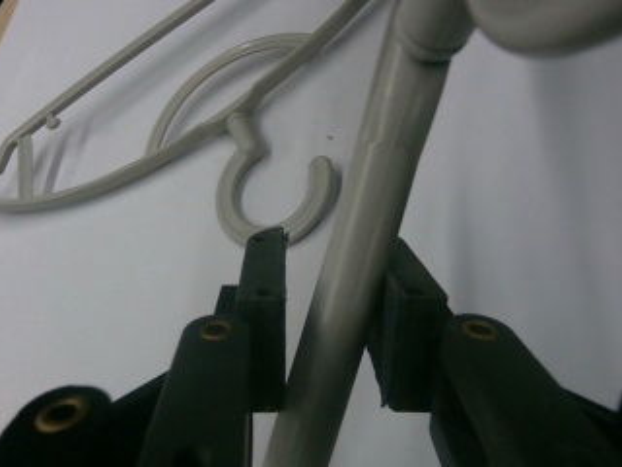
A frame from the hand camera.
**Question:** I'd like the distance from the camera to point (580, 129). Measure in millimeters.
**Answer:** 174 mm

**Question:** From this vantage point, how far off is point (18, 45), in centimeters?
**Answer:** 40.1 cm

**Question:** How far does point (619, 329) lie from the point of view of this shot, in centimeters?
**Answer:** 14.3 cm

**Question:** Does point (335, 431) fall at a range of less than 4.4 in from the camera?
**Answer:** yes

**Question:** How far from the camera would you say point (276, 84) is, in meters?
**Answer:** 0.238 m

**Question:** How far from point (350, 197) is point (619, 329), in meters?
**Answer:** 0.118 m

